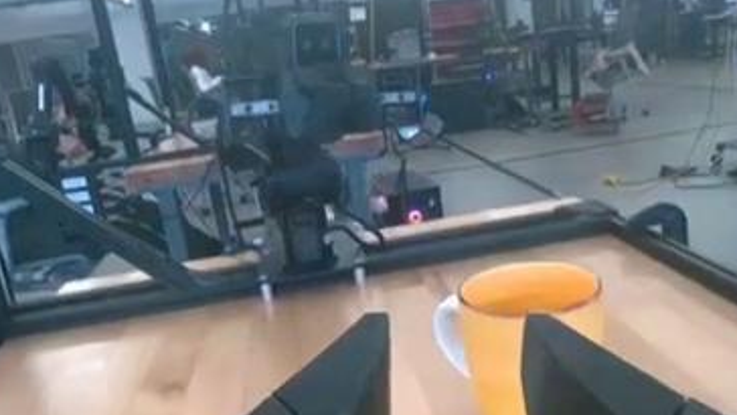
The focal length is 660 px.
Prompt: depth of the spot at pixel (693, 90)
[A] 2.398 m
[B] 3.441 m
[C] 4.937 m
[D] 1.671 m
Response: [C] 4.937 m

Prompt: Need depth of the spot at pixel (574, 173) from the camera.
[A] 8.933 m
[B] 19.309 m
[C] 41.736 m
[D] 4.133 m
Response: [D] 4.133 m

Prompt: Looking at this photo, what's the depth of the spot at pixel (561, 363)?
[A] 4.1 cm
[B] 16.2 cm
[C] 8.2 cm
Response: [C] 8.2 cm

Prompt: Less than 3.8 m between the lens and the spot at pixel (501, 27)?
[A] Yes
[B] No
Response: [B] No

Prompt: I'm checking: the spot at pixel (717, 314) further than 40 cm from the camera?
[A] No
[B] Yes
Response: [B] Yes

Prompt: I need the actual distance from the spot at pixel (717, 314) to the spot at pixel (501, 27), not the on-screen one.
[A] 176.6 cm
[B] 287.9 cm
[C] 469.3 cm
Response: [C] 469.3 cm

